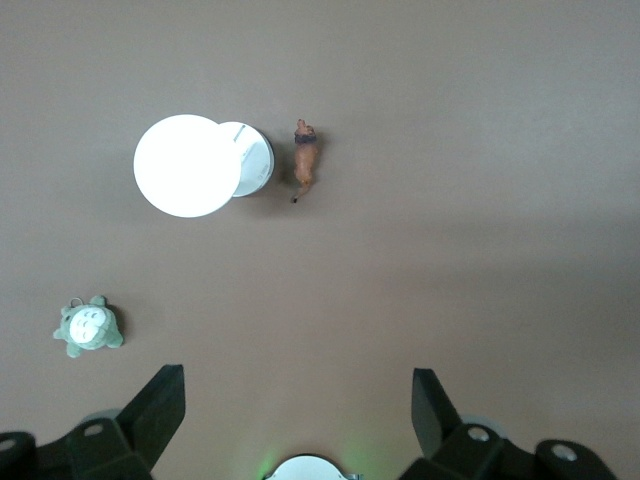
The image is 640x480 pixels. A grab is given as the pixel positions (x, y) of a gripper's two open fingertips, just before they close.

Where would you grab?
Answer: [[289, 155], [322, 156]]

